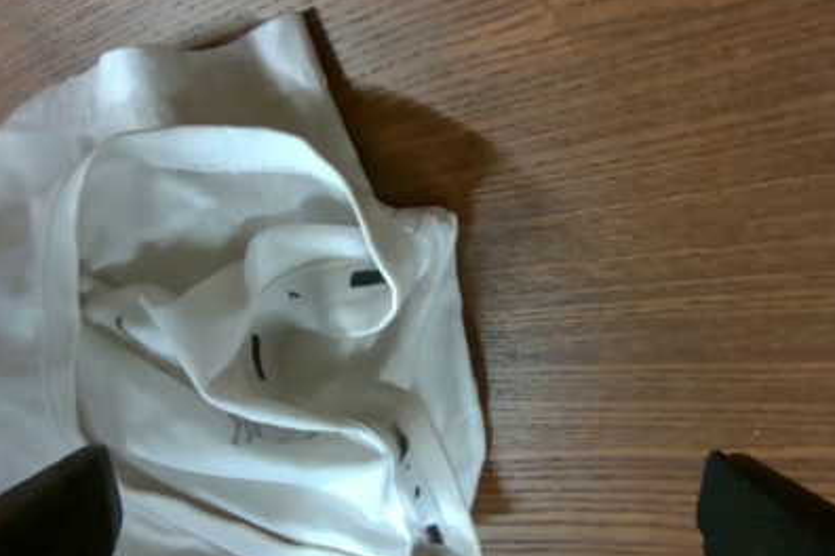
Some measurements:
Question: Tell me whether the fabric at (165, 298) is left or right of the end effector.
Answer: left

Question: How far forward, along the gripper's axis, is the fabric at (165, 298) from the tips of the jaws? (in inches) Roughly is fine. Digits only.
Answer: 3

